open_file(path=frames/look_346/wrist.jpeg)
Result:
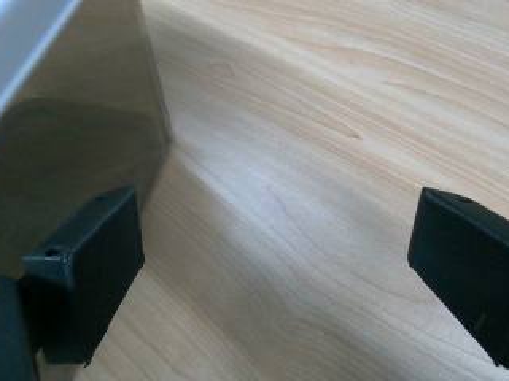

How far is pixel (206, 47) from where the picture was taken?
0.245 m, roughly.
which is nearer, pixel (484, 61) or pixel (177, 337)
Closer: pixel (177, 337)
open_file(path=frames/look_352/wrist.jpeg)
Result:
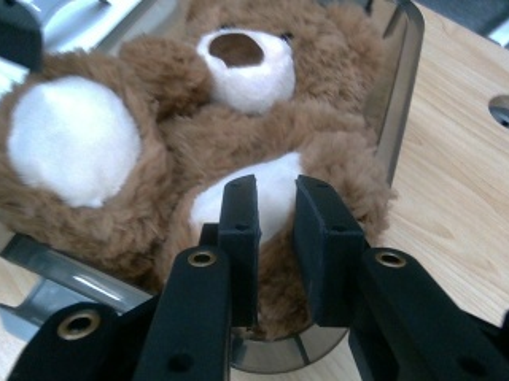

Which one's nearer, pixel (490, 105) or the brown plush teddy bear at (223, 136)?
Pretty sure it's the brown plush teddy bear at (223, 136).
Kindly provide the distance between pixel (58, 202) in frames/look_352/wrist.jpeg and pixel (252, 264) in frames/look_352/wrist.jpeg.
About 0.106 m.
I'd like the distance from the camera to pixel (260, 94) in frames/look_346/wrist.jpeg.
Somewhere near 0.222 m.
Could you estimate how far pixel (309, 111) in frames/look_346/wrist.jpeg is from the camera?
Its depth is about 0.214 m.
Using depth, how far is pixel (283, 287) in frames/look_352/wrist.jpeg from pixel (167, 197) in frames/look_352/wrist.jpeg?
Around 0.078 m.
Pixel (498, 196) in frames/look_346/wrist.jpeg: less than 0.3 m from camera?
yep
